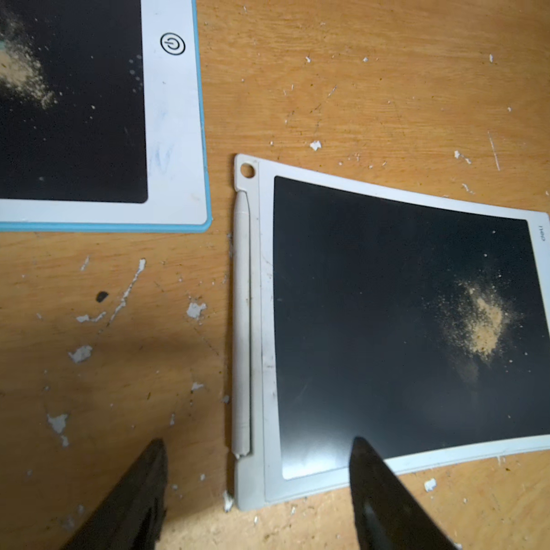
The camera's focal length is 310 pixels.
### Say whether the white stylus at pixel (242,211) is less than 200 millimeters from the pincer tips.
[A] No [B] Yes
B

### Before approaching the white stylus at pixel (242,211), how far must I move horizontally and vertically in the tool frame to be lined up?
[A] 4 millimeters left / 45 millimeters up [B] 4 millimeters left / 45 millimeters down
A

